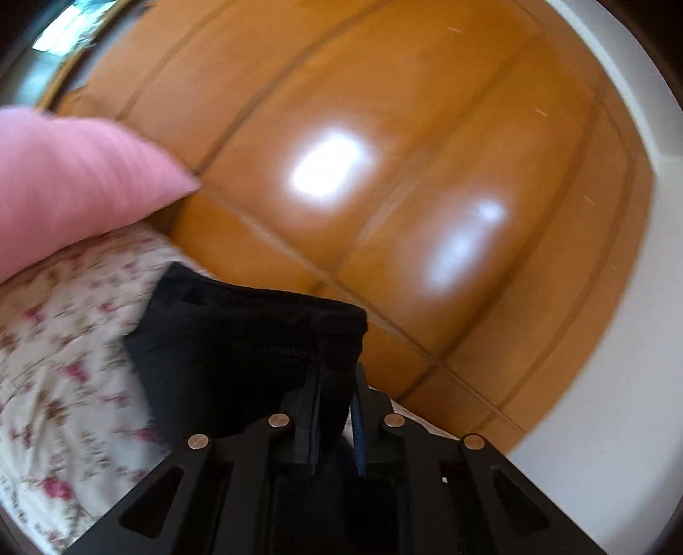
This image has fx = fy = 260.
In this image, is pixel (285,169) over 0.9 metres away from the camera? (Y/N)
N
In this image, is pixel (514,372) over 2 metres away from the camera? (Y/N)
N
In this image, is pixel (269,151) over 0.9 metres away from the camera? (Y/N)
N
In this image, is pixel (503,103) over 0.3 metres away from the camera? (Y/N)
Y
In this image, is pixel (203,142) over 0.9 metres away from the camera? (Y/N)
N
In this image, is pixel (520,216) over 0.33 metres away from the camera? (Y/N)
Y
